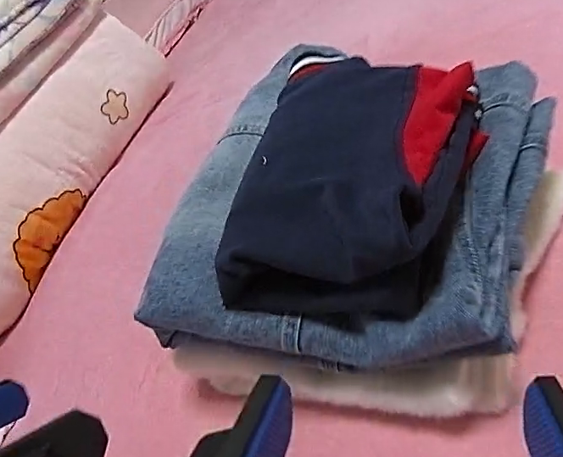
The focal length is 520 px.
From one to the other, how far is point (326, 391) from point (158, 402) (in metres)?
0.200

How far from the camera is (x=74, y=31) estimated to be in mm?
848

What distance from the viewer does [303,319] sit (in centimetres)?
31.5

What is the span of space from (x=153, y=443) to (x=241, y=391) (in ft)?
0.342

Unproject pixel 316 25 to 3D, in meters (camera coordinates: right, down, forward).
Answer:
(0.050, -0.366, 0.891)

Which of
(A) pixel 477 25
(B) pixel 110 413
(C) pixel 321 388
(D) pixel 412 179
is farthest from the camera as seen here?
(A) pixel 477 25

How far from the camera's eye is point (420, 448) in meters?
0.310

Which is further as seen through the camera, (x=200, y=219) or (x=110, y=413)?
(x=110, y=413)

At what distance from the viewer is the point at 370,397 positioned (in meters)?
0.325

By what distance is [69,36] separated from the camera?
2.749 feet

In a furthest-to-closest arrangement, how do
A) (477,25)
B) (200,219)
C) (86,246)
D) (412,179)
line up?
(86,246) > (477,25) > (200,219) > (412,179)

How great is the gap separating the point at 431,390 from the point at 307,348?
8.0 centimetres

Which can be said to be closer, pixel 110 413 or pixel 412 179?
pixel 412 179

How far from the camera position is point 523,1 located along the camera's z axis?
2.022 feet

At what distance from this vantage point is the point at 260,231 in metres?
0.311

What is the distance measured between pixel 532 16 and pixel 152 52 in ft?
2.298

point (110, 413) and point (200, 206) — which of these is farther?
point (110, 413)

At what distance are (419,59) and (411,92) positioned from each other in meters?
0.337

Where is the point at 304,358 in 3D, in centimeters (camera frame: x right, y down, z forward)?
(1.4, 8.6, 33.9)

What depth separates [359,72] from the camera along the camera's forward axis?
1.238 ft

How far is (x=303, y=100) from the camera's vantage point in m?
0.385

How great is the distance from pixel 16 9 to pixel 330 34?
0.555 meters

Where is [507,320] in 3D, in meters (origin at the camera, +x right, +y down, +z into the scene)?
(0.118, 0.049, 0.252)
